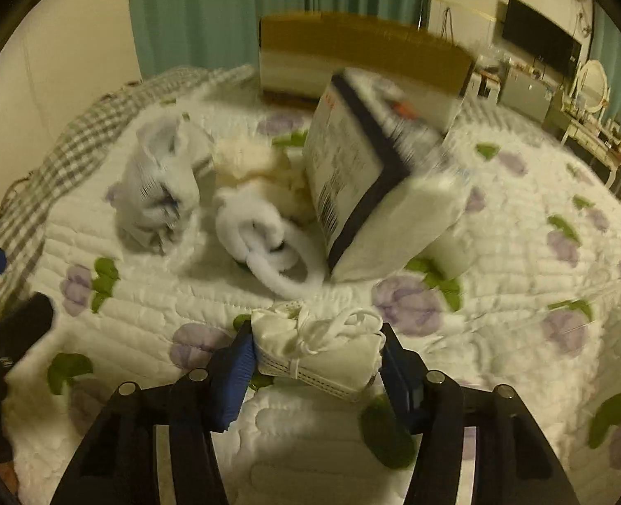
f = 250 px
Question: Need depth of the tissue pack from the camera. Tell me briefly. It may not be in the frame, in which case answer "missing".
Answer: 0.093 metres from the camera.

Question: Range to the point at x=451, y=198? Tell me briefly.
Answer: The point at x=451, y=198 sits about 0.091 metres away.

Question: Find a grey-white sock. Give the pixel, then the depth in meters. It may not be in the frame, in which case answer "missing".
Answer: x=161, y=182, 0.114 metres

Question: Find the floral quilt and give the pixel. It may not be in the frame, in which case answer "missing".
Answer: x=523, y=314

